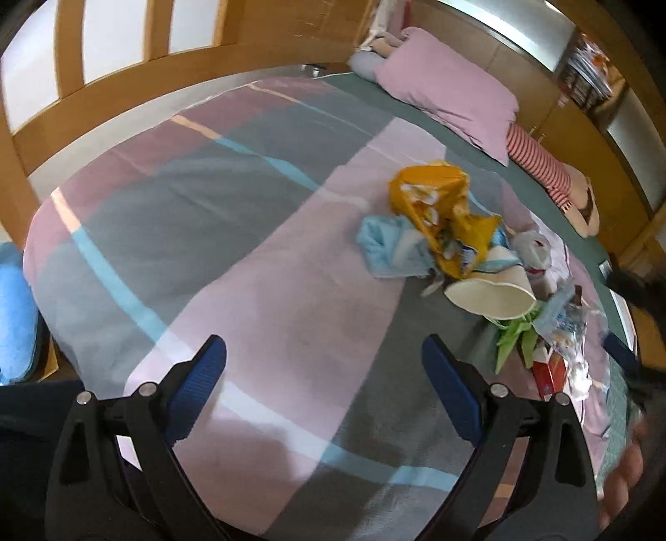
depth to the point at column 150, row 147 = 24 cm
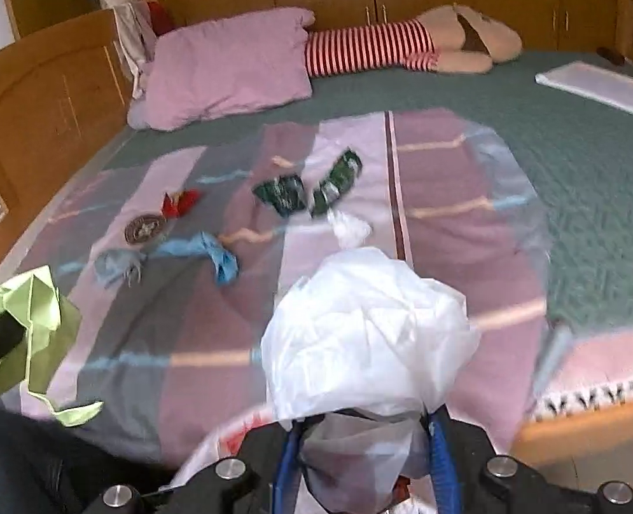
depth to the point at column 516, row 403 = 29 cm
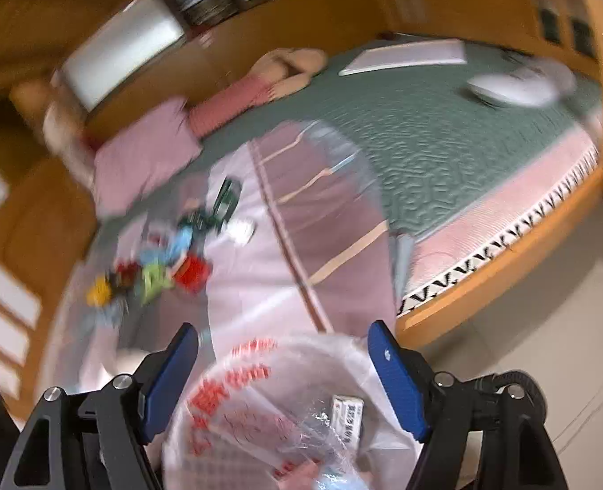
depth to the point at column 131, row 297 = 53 cm
